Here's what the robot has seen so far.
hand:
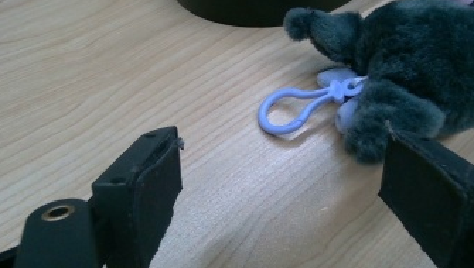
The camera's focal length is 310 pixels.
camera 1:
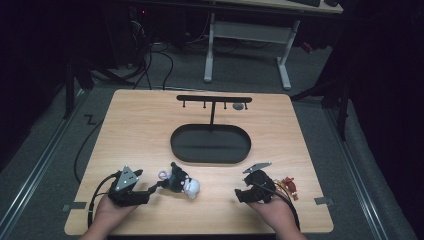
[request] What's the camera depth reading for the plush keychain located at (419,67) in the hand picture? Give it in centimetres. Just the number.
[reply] 11.7
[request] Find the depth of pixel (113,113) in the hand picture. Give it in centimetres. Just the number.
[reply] 17.0
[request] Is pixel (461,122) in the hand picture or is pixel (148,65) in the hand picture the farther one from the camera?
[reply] pixel (148,65) in the hand picture
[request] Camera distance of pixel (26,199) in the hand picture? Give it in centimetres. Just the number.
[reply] 14.4
